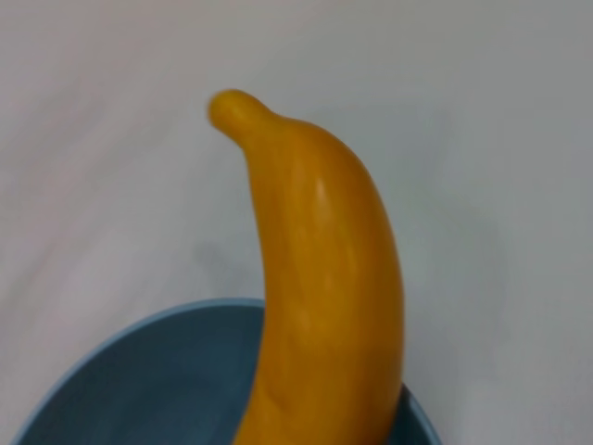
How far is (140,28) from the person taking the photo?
477 mm

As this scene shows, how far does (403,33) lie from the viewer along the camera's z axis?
1.303ft

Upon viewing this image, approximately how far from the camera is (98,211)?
0.385m

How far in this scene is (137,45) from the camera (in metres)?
0.467

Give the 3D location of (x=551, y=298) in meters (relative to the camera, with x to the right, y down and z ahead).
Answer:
(0.126, 0.038, 0.287)

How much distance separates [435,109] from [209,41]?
19.4cm

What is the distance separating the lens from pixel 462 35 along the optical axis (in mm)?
382

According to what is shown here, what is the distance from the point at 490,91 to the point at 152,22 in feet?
0.940

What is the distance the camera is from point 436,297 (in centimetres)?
29.9

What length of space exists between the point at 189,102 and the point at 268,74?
62 mm

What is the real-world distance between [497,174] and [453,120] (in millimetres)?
47

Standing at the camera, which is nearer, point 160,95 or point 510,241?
point 510,241

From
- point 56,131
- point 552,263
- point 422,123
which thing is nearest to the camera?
point 552,263

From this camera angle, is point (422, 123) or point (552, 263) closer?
point (552, 263)

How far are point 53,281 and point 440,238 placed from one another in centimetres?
24.2

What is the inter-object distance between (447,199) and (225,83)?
0.625 ft

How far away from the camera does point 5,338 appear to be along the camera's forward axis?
1.138 feet

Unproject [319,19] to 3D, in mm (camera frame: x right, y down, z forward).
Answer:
(12, -155, 427)

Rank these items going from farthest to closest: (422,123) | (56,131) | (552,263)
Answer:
1. (56,131)
2. (422,123)
3. (552,263)

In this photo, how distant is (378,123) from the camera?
365 mm

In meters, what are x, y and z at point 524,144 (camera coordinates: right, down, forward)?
(0.130, -0.047, 0.332)

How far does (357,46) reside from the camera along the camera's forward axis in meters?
0.403

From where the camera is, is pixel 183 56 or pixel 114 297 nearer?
pixel 114 297
